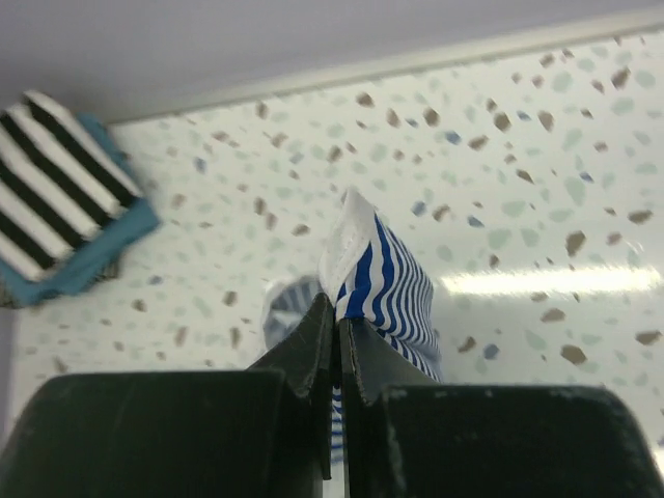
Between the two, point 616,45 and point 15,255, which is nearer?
point 616,45

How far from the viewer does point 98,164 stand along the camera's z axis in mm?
475

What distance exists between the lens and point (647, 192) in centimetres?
36.6

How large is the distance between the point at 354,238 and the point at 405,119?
332mm

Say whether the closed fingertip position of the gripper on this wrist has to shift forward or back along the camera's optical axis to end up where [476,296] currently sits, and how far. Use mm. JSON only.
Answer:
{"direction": "forward", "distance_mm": 248}

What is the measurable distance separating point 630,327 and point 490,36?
0.316 metres

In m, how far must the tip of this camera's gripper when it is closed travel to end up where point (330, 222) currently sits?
0.304

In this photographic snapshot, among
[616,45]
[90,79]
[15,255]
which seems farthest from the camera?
[90,79]

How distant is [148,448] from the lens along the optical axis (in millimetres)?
30

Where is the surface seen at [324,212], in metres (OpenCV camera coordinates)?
(-0.018, -0.048, 0.453)

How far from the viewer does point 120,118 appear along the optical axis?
55.4 centimetres

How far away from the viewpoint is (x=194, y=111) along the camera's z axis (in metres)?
0.519

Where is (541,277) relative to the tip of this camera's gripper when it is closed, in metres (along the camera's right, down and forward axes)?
(0.191, 0.003, 0.234)

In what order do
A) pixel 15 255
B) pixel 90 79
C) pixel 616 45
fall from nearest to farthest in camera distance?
pixel 616 45 → pixel 15 255 → pixel 90 79

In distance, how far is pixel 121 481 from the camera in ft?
0.094

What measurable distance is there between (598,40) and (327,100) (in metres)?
0.278

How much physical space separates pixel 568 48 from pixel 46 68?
58.4cm

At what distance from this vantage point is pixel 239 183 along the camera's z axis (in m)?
0.488

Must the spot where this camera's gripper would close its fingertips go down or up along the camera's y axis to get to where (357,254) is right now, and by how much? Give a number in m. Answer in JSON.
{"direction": "up", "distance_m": 0.018}

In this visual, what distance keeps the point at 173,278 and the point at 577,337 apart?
1.449 feet

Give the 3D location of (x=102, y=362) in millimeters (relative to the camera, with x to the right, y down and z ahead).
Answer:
(-303, 136, 514)

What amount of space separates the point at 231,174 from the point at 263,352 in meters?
0.213

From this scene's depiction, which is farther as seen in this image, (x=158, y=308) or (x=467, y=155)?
(x=158, y=308)

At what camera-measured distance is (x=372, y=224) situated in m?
0.149

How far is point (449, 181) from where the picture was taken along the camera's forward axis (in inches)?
16.43

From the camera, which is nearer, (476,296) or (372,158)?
(476,296)

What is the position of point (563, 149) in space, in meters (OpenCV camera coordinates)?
(0.216, -0.102, 0.390)
